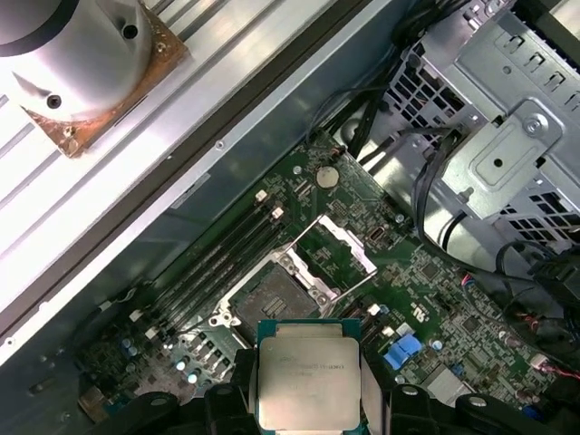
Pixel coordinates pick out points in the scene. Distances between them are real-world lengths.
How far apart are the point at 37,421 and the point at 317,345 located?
0.199 meters

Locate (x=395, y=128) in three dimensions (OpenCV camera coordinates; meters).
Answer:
(0.103, -0.089, 0.344)

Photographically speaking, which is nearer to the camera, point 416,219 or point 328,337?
point 328,337

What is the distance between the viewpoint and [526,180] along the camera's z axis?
0.240m

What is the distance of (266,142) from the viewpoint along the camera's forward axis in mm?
238

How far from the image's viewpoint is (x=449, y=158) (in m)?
0.245

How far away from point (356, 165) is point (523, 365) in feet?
0.747

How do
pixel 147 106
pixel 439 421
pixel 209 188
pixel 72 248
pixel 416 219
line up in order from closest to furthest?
pixel 439 421, pixel 72 248, pixel 209 188, pixel 416 219, pixel 147 106

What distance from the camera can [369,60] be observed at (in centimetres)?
29.0

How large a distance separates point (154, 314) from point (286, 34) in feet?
0.960

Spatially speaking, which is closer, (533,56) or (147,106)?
(533,56)

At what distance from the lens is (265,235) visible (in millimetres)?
319

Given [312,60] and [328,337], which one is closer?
[328,337]

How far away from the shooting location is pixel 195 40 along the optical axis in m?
0.357

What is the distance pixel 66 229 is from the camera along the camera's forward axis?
346 millimetres

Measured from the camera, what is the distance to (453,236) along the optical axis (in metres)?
0.332

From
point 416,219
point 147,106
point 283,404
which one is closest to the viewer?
point 283,404

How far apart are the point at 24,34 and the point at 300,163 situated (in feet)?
0.731

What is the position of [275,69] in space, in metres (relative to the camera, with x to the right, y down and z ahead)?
(-0.006, -0.074, 0.175)

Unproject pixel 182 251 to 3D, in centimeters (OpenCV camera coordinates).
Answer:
(-9.4, 2.7, 31.9)

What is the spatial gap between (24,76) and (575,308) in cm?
45.2

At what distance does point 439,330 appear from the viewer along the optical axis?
0.313 metres

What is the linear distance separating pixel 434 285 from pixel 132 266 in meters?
0.249
